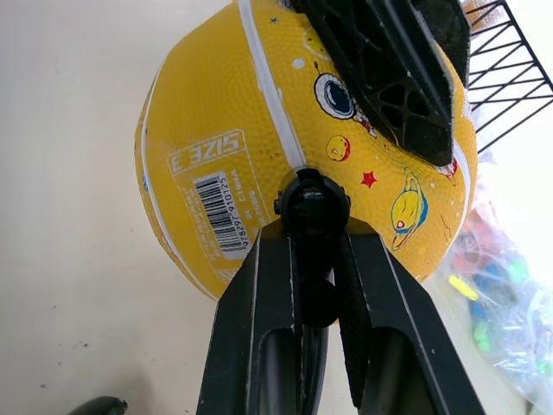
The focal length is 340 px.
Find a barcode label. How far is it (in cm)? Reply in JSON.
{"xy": [213, 192], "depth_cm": 10.6}
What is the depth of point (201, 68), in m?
0.108
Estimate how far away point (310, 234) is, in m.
0.083
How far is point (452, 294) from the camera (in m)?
0.402
